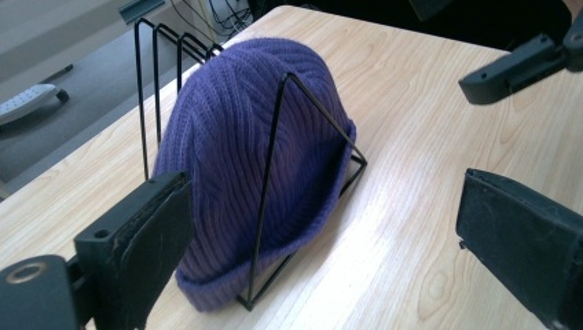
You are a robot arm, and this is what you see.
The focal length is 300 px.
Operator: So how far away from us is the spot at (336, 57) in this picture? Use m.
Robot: 0.470 m
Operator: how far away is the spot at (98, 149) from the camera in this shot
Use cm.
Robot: 41.3 cm
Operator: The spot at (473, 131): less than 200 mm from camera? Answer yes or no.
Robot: no
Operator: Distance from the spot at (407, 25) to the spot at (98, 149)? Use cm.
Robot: 118.5 cm
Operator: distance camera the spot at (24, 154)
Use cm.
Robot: 133.6 cm
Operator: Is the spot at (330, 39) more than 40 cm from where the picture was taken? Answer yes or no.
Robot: yes
